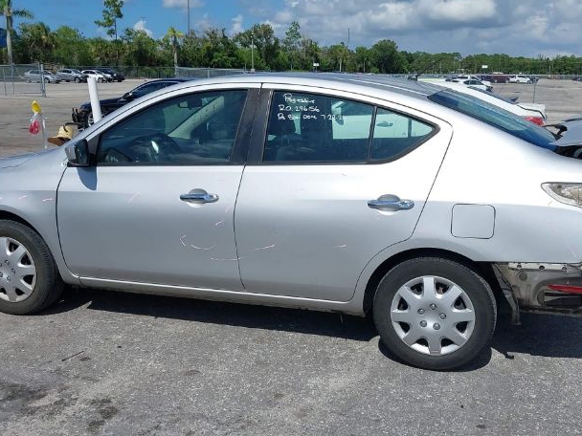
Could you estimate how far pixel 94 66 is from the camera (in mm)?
79496

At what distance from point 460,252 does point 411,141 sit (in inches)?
28.8

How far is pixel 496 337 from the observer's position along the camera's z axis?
4734 mm

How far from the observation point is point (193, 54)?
253 ft

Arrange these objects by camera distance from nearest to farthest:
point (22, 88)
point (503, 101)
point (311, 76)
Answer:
1. point (311, 76)
2. point (503, 101)
3. point (22, 88)

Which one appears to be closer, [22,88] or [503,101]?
[503,101]

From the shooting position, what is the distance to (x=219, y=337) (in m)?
4.73

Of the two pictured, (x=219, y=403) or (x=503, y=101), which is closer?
(x=219, y=403)

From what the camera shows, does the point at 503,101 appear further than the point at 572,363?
Yes

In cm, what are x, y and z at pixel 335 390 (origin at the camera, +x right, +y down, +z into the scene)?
(26, 101, 397)

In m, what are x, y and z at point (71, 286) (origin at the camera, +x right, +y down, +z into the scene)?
(-1.76, 0.55, 5.54)

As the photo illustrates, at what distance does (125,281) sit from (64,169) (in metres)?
0.89

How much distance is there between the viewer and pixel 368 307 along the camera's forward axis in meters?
4.41

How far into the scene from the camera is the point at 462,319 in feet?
13.2

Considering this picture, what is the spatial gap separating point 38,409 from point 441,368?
2.34 metres

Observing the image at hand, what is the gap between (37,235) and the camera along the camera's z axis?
495 centimetres

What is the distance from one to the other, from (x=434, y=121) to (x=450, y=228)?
2.17 ft

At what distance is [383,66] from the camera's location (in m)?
73.9

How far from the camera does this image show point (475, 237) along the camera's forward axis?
3925 millimetres

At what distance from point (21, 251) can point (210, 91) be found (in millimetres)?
1813

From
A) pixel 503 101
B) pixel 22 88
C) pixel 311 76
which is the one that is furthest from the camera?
pixel 22 88

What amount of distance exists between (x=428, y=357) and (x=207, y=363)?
4.52ft

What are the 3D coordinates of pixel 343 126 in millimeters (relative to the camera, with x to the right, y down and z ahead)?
(325, -568, 4269)
